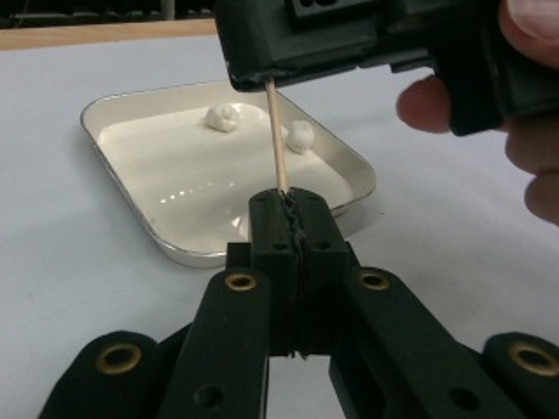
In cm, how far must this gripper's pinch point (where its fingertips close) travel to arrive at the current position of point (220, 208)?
11.0

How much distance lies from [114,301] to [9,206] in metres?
0.08

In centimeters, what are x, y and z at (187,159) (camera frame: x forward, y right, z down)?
(24.2, -6.0, -3.2)

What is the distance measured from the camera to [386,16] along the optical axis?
9.5 centimetres

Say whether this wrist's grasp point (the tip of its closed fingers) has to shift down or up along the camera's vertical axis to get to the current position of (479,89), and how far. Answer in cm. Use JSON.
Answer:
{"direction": "up", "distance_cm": 4.5}

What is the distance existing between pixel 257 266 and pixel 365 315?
0.02 m

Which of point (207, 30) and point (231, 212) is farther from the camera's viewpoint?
point (207, 30)

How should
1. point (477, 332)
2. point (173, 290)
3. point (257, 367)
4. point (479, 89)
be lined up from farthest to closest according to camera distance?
1. point (477, 332)
2. point (173, 290)
3. point (479, 89)
4. point (257, 367)

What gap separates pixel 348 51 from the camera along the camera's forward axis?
0.323ft

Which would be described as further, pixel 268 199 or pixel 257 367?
pixel 268 199

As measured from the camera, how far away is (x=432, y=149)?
32.7 centimetres

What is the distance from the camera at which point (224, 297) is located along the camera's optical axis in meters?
0.07

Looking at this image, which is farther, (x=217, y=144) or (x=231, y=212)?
(x=217, y=144)

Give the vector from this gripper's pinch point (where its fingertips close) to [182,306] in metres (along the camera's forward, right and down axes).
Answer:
(0.055, -0.044, 0.036)

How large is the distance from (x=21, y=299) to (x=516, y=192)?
33.3 cm

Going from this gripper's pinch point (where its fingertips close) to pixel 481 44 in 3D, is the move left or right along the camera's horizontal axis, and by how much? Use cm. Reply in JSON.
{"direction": "right", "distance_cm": 5.6}

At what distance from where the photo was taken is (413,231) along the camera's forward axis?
0.24 m

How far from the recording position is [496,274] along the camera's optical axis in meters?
0.23

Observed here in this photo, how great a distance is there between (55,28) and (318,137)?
0.32 m

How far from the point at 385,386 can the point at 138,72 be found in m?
0.33

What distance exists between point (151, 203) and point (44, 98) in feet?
0.44

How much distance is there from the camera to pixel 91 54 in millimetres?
321

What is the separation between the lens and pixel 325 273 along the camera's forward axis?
78mm

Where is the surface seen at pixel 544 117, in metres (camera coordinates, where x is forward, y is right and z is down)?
(0.125, 0.082, -0.029)

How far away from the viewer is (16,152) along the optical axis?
0.21m

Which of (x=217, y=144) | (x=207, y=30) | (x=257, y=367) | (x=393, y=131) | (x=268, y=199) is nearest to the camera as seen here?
(x=257, y=367)

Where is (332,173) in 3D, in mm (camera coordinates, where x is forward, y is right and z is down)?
(266, 36, -25)
